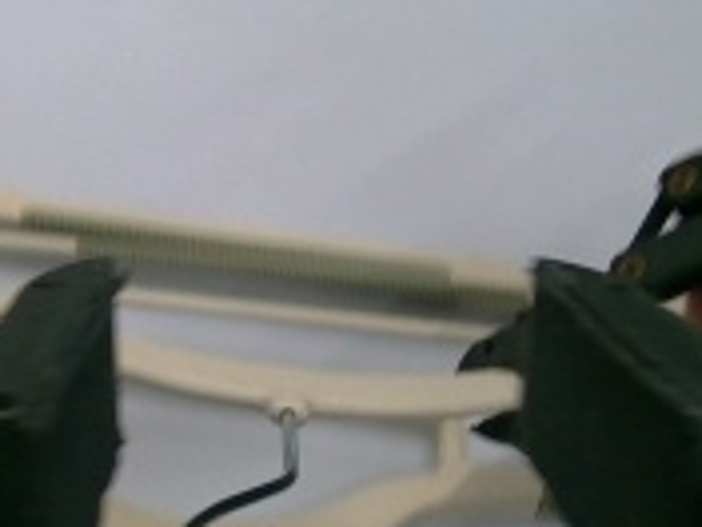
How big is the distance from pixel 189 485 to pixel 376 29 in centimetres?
25.1

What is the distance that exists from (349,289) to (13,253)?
4.67 inches

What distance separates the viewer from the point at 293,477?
0.254 m

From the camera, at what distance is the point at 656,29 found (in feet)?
1.481

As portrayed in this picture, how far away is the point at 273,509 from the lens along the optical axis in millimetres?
246

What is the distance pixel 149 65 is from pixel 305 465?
0.203 metres

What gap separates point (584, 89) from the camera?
16.08 inches

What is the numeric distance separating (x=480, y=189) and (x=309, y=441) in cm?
13.7

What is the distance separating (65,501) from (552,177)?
12.31 inches

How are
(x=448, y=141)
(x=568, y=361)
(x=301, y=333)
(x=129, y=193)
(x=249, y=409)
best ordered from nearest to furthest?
(x=568, y=361) < (x=249, y=409) < (x=301, y=333) < (x=129, y=193) < (x=448, y=141)

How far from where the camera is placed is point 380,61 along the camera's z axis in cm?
40.1

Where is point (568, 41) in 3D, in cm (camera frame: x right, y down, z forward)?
(10.2, -10.6, 43.4)

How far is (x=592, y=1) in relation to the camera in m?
0.461

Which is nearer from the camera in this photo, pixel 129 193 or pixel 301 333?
pixel 301 333

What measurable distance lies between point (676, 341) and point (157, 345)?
8.44 inches

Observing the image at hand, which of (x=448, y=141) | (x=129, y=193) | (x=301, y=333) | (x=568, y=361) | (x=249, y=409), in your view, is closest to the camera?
(x=568, y=361)

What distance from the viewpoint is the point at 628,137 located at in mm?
388

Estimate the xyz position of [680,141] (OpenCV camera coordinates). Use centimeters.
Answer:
(13.8, -5.2, 39.2)

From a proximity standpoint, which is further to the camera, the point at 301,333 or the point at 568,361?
the point at 301,333

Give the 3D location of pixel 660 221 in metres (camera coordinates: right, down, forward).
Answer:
(0.071, -0.010, 0.213)

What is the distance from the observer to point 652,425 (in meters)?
0.078

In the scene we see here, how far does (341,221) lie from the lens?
327mm
